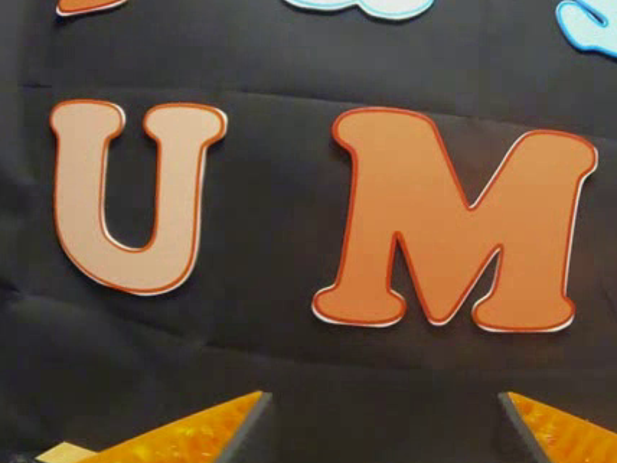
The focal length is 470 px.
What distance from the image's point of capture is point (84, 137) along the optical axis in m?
0.639

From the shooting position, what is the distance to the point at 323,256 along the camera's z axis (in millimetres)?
602

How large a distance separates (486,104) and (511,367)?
0.424m

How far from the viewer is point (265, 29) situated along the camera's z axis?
23.26 inches

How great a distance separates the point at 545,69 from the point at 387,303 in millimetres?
434

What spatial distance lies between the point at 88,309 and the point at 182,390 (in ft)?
0.667

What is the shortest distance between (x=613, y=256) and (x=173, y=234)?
0.623 m

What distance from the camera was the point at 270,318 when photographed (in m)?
0.623

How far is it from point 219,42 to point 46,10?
0.369 metres

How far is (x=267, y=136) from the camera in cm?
59.8

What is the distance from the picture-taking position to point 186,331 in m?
0.650

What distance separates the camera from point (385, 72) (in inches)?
22.61

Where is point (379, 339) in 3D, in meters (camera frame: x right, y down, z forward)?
(0.092, 0.168, 0.607)

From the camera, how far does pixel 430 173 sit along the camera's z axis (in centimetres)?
56.9

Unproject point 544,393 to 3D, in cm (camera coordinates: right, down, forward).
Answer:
(33.7, 28.7, 58.9)

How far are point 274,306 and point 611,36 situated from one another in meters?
0.680

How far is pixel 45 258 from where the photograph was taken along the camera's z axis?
67.7cm

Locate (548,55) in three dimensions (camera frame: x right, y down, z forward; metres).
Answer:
(0.340, -0.284, 0.551)

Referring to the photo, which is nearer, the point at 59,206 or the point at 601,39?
the point at 601,39
